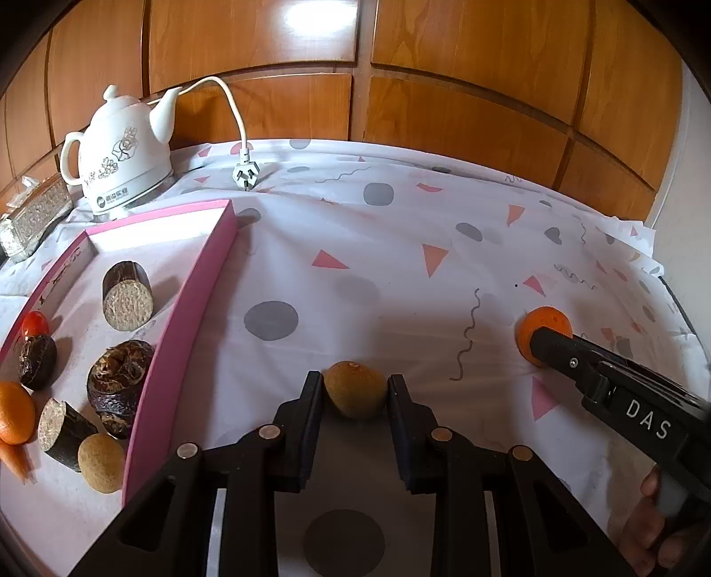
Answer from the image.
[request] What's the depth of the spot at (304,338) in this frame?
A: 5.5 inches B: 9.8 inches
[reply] A
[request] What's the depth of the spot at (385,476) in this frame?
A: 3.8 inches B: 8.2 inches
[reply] A
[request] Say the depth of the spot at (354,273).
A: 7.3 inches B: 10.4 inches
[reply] A
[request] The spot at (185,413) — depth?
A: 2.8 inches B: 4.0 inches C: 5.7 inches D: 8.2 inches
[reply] B
